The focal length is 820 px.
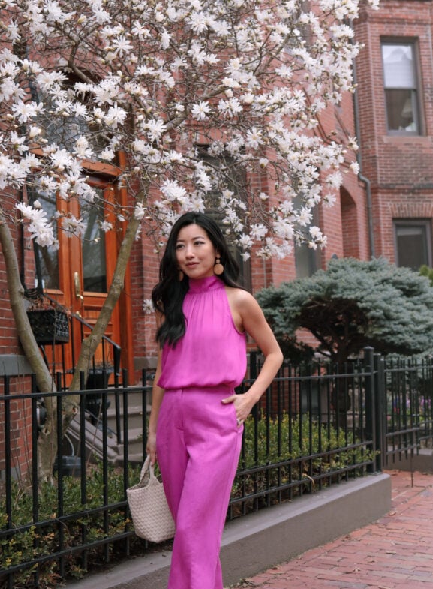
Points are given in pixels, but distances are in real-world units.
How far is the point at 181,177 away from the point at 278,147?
850mm

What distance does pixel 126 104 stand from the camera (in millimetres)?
5948

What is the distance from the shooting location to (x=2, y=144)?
448 cm

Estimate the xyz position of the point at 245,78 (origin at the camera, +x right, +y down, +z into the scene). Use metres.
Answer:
(0.22, -1.66, 6.28)

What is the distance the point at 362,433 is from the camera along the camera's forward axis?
7.39 metres

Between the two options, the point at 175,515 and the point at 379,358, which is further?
the point at 379,358

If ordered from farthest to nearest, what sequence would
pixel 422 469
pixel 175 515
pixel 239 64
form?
1. pixel 422 469
2. pixel 239 64
3. pixel 175 515

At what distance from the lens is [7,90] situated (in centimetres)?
445

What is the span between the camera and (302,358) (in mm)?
10824

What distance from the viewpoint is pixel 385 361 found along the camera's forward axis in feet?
27.6

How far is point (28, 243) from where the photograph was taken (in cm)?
717

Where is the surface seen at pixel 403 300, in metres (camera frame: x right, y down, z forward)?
(2.24, 0.07, 9.87)

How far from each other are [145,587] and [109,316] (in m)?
2.07

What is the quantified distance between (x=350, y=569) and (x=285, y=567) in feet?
1.41

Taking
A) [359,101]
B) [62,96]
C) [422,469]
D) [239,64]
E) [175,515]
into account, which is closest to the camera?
[175,515]

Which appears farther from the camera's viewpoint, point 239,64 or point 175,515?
point 239,64

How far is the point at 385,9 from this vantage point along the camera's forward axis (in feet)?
58.8

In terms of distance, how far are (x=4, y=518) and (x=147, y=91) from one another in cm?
322

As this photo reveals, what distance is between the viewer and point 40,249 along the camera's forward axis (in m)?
8.32

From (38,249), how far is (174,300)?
3821 millimetres

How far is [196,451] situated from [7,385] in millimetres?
882

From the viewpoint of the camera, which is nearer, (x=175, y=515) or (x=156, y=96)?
(x=175, y=515)

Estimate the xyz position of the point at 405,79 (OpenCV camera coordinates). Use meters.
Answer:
(4.18, -4.77, 18.27)
